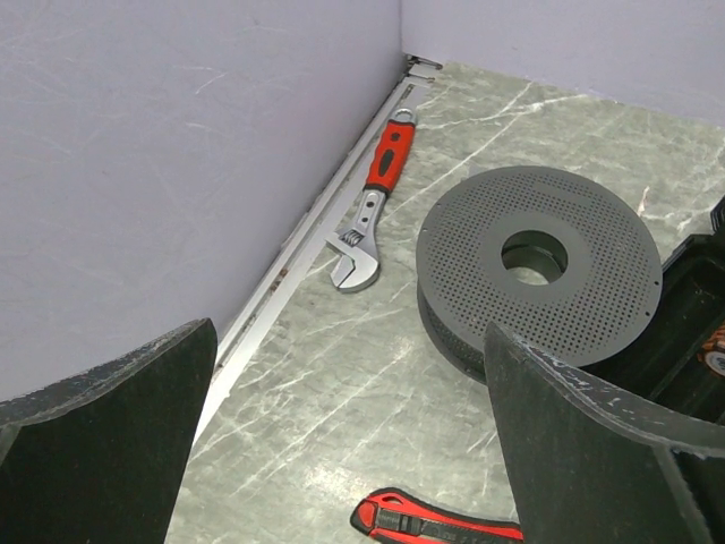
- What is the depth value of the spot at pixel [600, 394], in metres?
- That's 0.089 m.
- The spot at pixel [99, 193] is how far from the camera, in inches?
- I'd estimate 12.9 in.
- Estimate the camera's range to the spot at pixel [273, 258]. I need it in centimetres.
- That's 55.2 cm.
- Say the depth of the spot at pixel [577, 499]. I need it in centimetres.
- That's 8.2 cm.
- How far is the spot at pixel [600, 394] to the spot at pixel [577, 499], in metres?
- Somewhere around 0.019 m.
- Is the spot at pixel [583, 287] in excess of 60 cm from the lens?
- No
